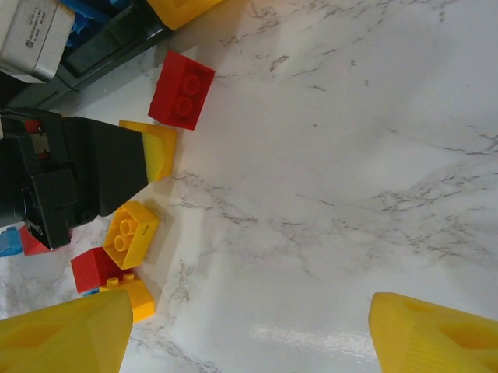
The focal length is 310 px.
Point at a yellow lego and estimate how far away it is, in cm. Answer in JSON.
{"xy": [134, 225], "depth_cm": 25.0}
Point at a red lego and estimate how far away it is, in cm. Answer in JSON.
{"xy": [184, 83], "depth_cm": 21.1}
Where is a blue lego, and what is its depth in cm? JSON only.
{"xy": [9, 235], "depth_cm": 34.9}
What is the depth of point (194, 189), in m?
0.240
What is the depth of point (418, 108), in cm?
15.9
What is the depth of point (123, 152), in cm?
19.3
